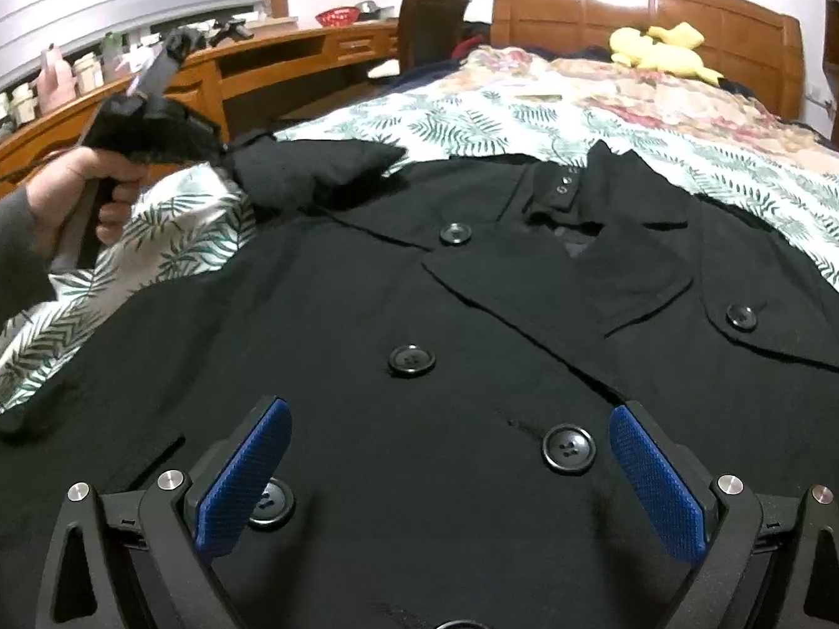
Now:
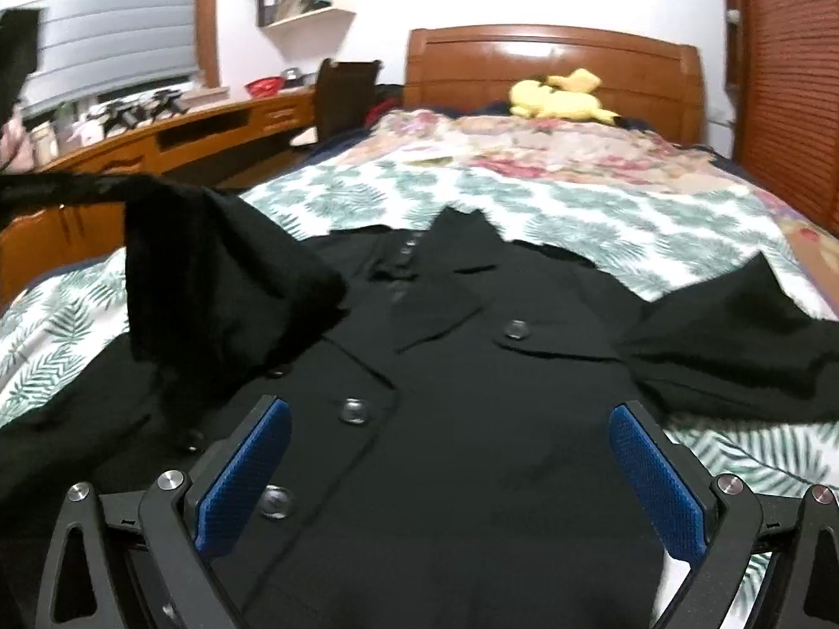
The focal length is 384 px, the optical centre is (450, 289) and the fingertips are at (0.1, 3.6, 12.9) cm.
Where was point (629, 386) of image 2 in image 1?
out of view
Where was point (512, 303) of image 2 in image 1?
[722, 278]
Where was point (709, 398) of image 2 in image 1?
out of view
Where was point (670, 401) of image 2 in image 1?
out of view
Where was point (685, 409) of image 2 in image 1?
out of view
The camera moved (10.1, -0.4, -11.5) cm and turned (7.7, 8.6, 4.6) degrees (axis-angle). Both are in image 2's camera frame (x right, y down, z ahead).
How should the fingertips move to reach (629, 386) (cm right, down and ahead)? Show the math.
In image 1: out of view, so can't triangulate
Depth ~ 24.9 cm
Right of the camera ~ 12.9 cm
Down from the camera ~ 7.0 cm
Offset = (right, down, depth) - fingertips = (12.9, 7.0, 24.9) - (0.1, 3.6, 12.9) = (12.8, 3.4, 12.0) cm
Is that point where the fingertips would close? no
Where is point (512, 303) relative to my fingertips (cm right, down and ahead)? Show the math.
In image 1: (722, 278)
Lens distortion: too large to triangulate
Depth ~ 36.4 cm
Right of the camera = (x - centre x) * depth / focal length = (512 - 450) * 36.4 / 384 = 5.9 cm
Down from the camera = (y - centre y) * depth / focal length = (303 - 289) * 36.4 / 384 = 1.3 cm
Offset = (right, down, depth) - fingertips = (5.9, 1.3, 36.4) - (0.1, 3.6, 12.9) = (5.8, -2.3, 23.5) cm
Is that point where the fingertips would close? no
